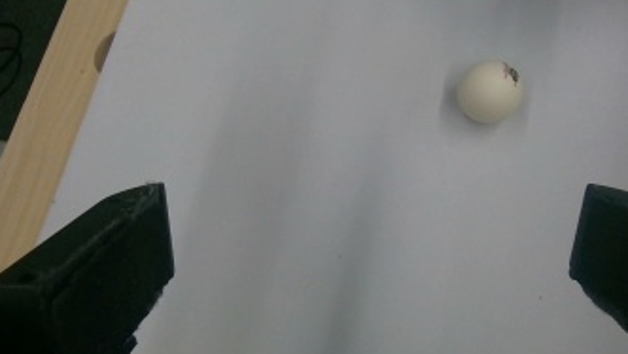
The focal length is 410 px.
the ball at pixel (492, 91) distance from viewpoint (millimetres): 254
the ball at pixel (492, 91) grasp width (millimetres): 41
